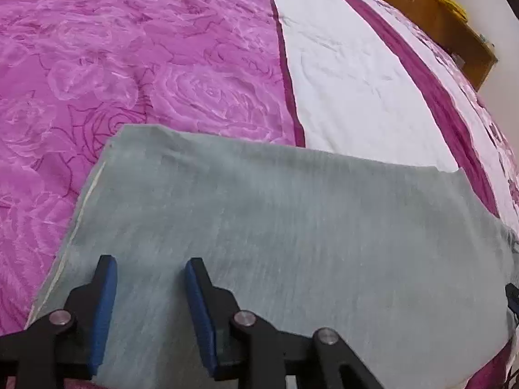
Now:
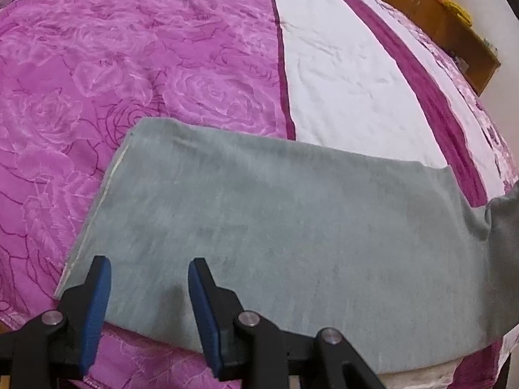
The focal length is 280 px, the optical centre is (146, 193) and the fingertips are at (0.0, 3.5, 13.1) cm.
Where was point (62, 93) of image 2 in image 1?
[35, 97]
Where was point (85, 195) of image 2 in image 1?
[57, 223]
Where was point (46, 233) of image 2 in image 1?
[9, 270]
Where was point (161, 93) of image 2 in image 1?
[148, 94]
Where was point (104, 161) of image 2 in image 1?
[79, 180]
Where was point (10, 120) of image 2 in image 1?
out of view
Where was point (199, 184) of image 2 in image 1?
[192, 208]
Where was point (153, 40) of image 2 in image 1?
[140, 36]
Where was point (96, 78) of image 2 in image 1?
[74, 79]
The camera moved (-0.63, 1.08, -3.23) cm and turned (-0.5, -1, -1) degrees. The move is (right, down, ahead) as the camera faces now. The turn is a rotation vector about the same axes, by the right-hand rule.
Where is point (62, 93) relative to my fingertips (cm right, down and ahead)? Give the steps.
Match in image 1: (35, 97)
Lens distortion: too large to triangulate
Estimated depth ~ 21.9 cm
Right of the camera ~ -7.1 cm
Down from the camera ~ -8.4 cm
From the fingertips = (right, down, depth) - fingertips = (-7.1, -8.4, 21.9) - (0.0, 3.5, 13.1) = (-7.1, -11.9, 8.8) cm
Between the fingers? no
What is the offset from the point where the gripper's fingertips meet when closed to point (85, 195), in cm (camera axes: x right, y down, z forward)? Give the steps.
Match in image 1: (57, 223)
Lens distortion: too large to triangulate
Estimated depth ~ 16.7 cm
Right of the camera = (x - centre x) * depth / focal length = (85 - 146) * 16.7 / 280 = -3.6 cm
Down from the camera = (y - centre y) * depth / focal length = (195 - 193) * 16.7 / 280 = 0.1 cm
From the fingertips = (right, down, depth) - fingertips = (-3.6, 0.1, 16.7) - (0.0, 3.5, 13.1) = (-3.6, -3.4, 3.6) cm
Between the fingers? no
